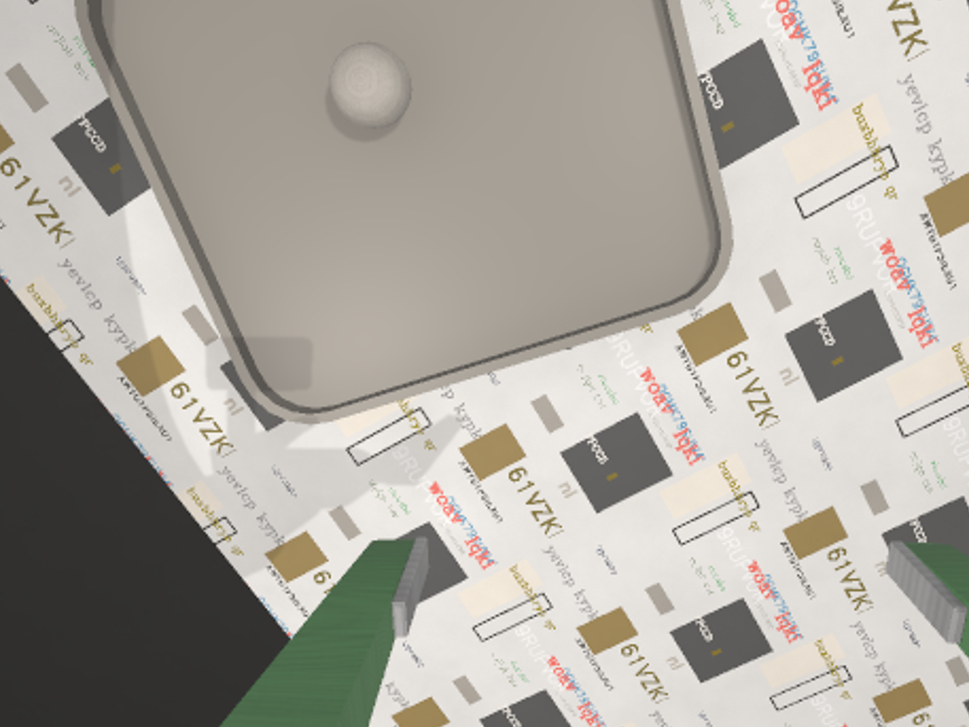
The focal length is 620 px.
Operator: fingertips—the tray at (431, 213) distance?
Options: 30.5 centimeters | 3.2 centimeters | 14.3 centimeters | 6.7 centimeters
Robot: 30.5 centimeters
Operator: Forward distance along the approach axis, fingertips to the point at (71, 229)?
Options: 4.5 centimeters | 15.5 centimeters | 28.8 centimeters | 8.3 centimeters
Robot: 28.8 centimeters
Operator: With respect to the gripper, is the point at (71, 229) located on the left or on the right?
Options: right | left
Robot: left
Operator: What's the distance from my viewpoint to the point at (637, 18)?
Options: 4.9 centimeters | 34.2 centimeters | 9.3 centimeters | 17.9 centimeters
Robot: 34.2 centimeters
